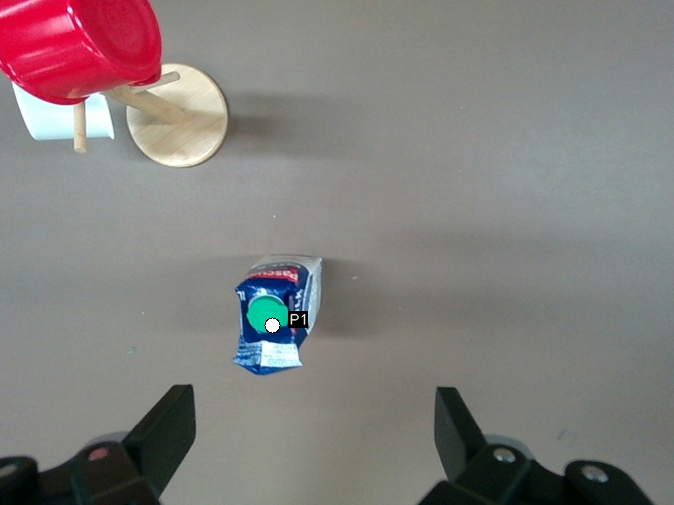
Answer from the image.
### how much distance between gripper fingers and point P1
200 mm.

